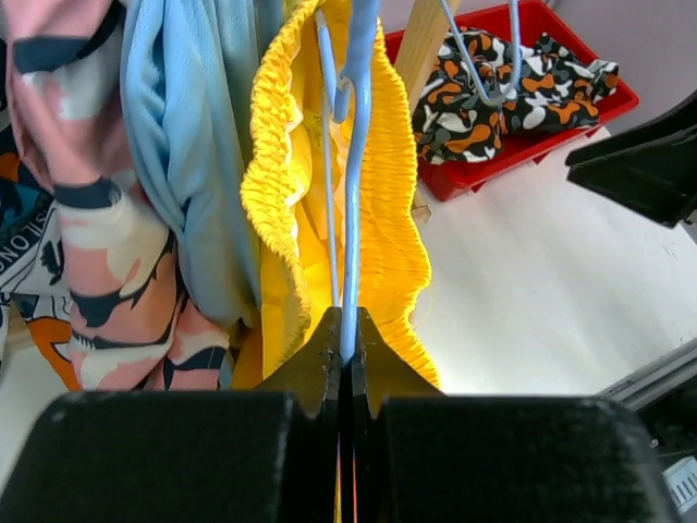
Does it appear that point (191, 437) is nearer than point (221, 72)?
Yes

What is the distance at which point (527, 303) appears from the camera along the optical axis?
1.997 ft

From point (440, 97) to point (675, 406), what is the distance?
20.16 inches

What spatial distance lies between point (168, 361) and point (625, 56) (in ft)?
3.124

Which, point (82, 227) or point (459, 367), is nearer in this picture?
point (82, 227)

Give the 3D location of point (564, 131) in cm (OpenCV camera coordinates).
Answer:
(33.4, -21.0, 66.4)

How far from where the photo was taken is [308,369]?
0.089 meters

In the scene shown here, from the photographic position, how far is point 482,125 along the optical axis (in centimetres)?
53.7

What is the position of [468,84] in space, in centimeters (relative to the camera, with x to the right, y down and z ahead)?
(14.9, -23.1, 54.2)

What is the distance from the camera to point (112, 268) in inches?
9.02

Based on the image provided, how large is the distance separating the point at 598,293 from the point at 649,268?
12.1cm

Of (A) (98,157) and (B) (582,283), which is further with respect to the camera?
(B) (582,283)

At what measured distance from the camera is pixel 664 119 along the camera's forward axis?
317mm

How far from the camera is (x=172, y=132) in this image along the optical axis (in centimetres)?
18.6

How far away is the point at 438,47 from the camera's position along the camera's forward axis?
44.4 centimetres

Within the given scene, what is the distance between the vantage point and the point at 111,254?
0.222 m

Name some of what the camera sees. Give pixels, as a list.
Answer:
- blue hanger (350, 218)

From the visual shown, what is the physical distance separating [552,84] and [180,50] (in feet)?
2.359
